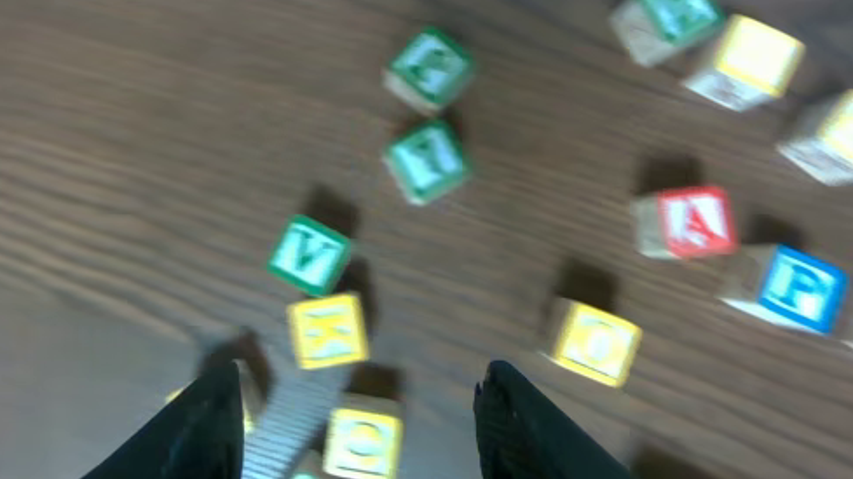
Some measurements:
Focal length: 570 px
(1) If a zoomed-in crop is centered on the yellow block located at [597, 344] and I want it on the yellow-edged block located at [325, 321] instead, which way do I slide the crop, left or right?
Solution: Left
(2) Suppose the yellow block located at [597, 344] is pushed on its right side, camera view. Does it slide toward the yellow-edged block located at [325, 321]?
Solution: Yes
